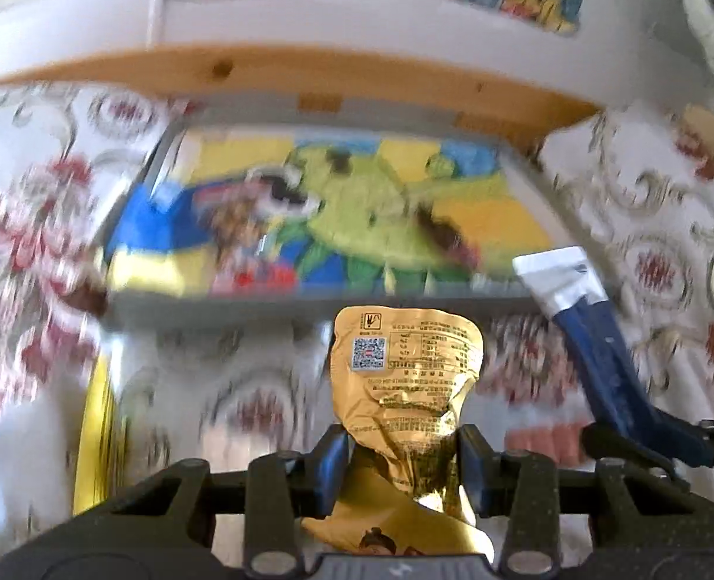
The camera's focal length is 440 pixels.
Figure out whether the crumpled gold packet at 408,375 or pixel 614,103 is nearer the camera. -> crumpled gold packet at 408,375
ok so pixel 441,168 and pixel 141,123, which one is further away from the camera in this shot -> pixel 441,168
Range to pixel 457,265 in metres? Round it. Digits only. -> 0.32
Need depth of pixel 580,227 from the camera. Report lengths in metres. Round it. Digits only. -> 0.34
What's the camera depth reading for pixel 627,241 in metres? Round it. Digits only. -> 0.35
Give me the range from the camera to pixel 649,334. Report lengths in metres. Round it. Digits only. -> 0.30
